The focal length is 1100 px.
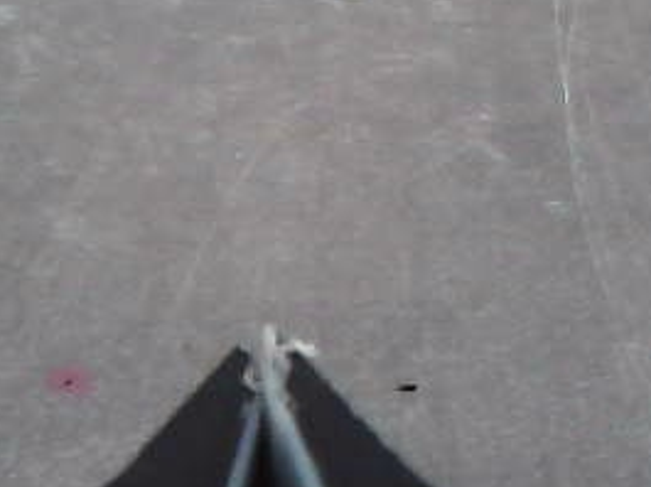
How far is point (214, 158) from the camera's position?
0.379 m

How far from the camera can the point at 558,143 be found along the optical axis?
0.397m

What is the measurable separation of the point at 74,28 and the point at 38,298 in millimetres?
169

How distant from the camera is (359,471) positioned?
0.323 feet

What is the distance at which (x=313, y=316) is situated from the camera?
1.044ft

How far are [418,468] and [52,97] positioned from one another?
209 millimetres

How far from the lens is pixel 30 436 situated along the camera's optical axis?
0.277m

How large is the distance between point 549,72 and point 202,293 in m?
0.189

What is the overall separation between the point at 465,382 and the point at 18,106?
0.652ft

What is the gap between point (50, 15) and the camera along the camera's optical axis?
17.93 inches

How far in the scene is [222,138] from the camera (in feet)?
1.277

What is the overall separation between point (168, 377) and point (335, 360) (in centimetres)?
4.5

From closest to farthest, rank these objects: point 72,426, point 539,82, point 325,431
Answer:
point 325,431 → point 72,426 → point 539,82

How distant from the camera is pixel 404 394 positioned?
295mm

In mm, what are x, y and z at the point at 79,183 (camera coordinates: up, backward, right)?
(20, -363, -81)

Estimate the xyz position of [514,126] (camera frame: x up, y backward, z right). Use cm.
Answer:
(4.3, -40.5, 6.9)

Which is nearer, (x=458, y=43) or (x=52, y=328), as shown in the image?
(x=52, y=328)

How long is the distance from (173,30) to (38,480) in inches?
9.22

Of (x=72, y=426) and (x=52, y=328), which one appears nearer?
(x=72, y=426)

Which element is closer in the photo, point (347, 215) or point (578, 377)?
point (578, 377)

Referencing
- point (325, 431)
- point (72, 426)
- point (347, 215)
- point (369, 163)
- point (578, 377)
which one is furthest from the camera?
point (369, 163)

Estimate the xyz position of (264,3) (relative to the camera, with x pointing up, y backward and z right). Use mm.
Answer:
(105, -476, -27)

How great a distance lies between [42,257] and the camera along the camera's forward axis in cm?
33.1
